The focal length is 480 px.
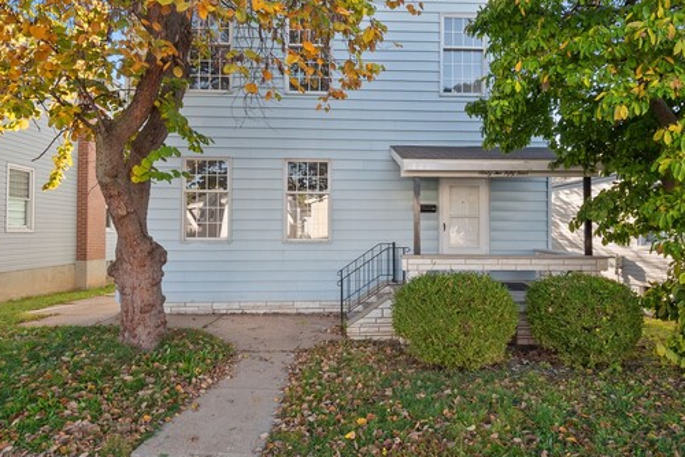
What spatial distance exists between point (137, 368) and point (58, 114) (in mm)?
2867

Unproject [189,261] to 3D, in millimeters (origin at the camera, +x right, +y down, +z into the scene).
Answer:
(-2936, 621, 9481)

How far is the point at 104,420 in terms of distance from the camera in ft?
14.5

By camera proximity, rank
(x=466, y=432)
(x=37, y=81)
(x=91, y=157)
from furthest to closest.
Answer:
1. (x=91, y=157)
2. (x=37, y=81)
3. (x=466, y=432)

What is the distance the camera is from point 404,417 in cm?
434

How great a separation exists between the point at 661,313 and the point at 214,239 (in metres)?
7.43

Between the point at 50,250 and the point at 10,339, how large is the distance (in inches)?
311

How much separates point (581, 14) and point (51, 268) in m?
14.7

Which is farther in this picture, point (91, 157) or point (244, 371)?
point (91, 157)

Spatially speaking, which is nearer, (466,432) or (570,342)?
(466,432)

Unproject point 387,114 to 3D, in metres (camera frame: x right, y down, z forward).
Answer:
(0.90, -2.28, 9.46)

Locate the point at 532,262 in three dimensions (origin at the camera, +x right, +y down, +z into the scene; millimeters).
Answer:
(2811, 502, 7004)

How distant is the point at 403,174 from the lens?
8064 millimetres

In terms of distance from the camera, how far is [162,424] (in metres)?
4.46

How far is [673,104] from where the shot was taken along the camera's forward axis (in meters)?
5.35

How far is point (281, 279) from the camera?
9497 millimetres

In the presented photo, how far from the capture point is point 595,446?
3.78 metres

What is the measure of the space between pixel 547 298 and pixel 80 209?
14.6 metres

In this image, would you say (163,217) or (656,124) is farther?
(163,217)

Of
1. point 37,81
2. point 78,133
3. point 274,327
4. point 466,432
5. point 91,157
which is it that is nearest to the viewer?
point 466,432

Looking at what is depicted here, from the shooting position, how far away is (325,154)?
9482mm

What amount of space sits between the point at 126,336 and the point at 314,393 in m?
2.71

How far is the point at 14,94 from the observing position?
198 inches
